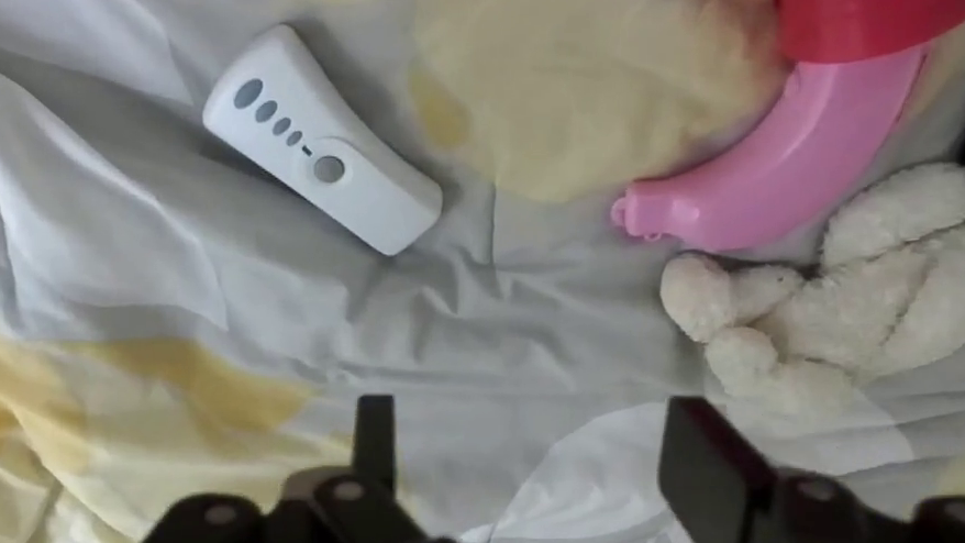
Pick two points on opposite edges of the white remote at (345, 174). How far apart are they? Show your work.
True size ≈ 12.9 cm
Endpoints: (233, 62), (412, 242)
Size in pixels = √((412 − 233)² + (242 − 62)²) = 254 px
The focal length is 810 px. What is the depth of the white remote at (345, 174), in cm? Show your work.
Distance from the camera = focal length × true size / size in pixels = 810 × 12.9 / 254 = 41.1 cm
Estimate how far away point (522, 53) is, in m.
0.39
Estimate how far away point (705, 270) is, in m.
0.46
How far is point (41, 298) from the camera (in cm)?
39.6
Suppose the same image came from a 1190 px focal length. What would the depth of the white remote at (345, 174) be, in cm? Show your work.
Distance from the camera = focal length × true size / size in pixels = 1190 × 12.9 / 254 = 60.4 cm
